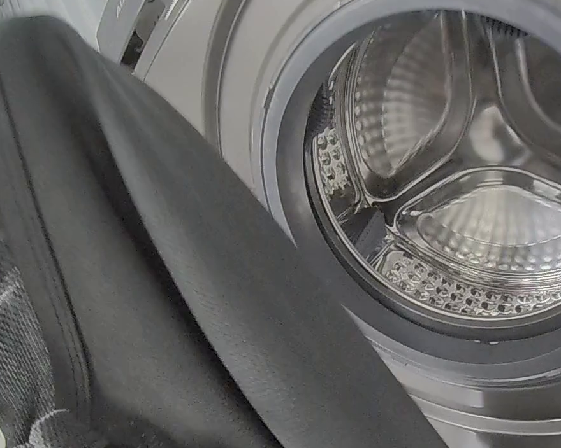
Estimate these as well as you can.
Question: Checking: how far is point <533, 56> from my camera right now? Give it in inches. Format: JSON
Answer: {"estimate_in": 13.3}

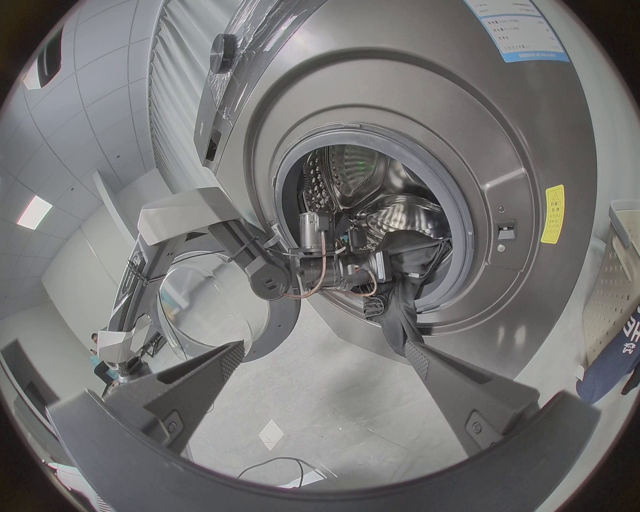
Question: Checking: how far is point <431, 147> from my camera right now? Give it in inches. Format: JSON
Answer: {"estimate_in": 4.7}

